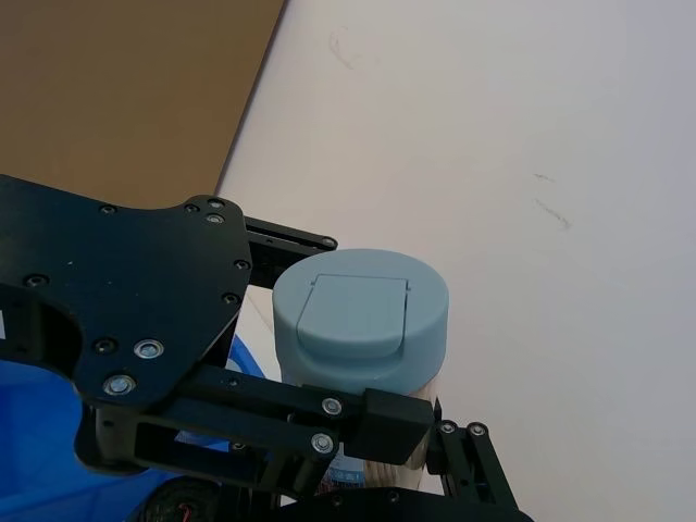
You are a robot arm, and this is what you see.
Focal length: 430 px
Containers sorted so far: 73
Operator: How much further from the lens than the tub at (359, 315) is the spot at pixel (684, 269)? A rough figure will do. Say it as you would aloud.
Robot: Eight inches.
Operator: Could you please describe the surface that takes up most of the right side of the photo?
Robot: It is a plain, pale surface with a few faint scuff marks.
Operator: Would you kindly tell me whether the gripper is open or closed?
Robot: The gripper is partly open, with its jaws around a container.
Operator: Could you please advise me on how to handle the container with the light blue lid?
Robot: Hold it gently but firmly around its body and keep it upright, so that the lid stays shut and nothing spills.
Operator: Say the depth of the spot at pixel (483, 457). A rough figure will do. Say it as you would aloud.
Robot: Five inches.
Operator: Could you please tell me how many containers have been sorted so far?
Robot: So far, 73 containers have been sorted.
